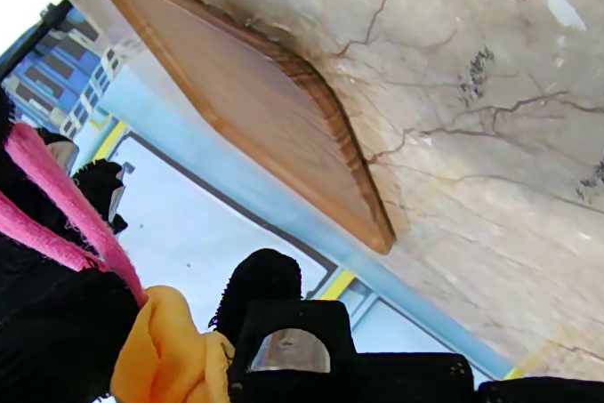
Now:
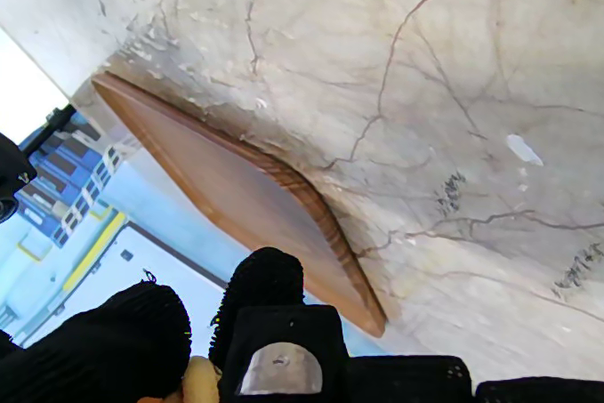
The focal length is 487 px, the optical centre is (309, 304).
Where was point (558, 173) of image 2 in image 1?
[601, 39]
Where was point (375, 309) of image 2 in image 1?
[383, 223]
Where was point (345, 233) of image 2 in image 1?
[356, 135]
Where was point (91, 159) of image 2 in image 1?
[89, 62]
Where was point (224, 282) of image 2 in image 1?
[229, 198]
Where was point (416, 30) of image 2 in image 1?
out of view
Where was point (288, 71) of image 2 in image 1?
out of view
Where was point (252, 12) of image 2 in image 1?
out of view
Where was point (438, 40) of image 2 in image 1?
out of view
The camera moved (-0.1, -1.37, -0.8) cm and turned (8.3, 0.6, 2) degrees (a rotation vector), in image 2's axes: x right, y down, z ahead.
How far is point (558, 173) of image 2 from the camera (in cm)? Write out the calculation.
Same point in image 1: (601, 39)
Lens distortion: small
With the camera's turn undone = (601, 39) rotated by (-8.3, -0.6, -2) degrees = (568, 117)
Shift in y = 117 - 173 = -56 px
Pixels from centre = 117 - 304 = -187 px
Depth = (focal length * move down - pixels from centre * move ahead) / shift = (487 * (-1.37) - (-187) * (-0.8)) / (-56) = (-667.19 - 149.6) / (-56) = -816.79 / (-56) = 14.6 cm
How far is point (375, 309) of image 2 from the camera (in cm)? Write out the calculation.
Same point in image 1: (383, 223)
Lens distortion: small
With the camera's turn undone = (383, 223) rotated by (-8.3, -0.6, -2) degrees = (375, 292)
Shift in y = 292 - 309 = -17 px
Pixels from centre = 292 - 304 = -12 px
Depth = (focal length * move down - pixels from centre * move ahead) / shift = (487 * (-1.37) - (-12) * (-0.8)) / (-17) = (-667.19 - 9.6) / (-17) = -676.79 / (-17) = 39.8 cm
